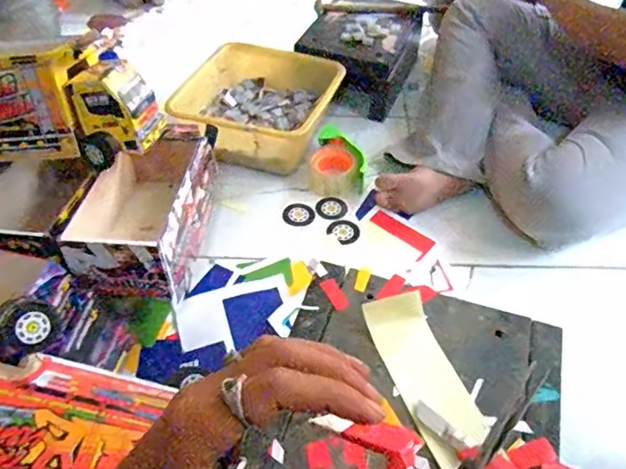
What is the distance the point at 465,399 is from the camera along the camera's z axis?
500 mm

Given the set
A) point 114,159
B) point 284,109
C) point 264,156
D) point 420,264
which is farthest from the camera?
point 284,109

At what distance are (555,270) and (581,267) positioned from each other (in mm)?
45

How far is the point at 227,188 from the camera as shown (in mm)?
1000

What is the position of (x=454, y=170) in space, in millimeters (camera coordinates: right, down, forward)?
(255, -115, 951)

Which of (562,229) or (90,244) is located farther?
(562,229)

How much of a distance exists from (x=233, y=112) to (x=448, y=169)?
1.411ft

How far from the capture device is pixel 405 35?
1073 mm

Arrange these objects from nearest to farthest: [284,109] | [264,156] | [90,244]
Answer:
[90,244] < [264,156] < [284,109]

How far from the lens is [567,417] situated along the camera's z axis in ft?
2.352

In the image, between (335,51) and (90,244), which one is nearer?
(90,244)

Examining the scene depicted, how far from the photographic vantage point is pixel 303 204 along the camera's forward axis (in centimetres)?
95.0

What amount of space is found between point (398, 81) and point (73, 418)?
2.797 ft

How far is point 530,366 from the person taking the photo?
0.525 meters

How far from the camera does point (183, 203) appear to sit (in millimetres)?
731

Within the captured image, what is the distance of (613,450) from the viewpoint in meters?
0.674

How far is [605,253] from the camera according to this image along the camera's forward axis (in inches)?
33.91

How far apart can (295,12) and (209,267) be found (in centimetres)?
94.2

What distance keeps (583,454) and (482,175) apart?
0.466 meters

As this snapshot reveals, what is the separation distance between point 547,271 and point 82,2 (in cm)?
146.2

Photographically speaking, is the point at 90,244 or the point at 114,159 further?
the point at 114,159

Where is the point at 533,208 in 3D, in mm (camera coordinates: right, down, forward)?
(367, -44, 879)

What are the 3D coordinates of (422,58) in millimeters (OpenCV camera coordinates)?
(257, -414, 1241)
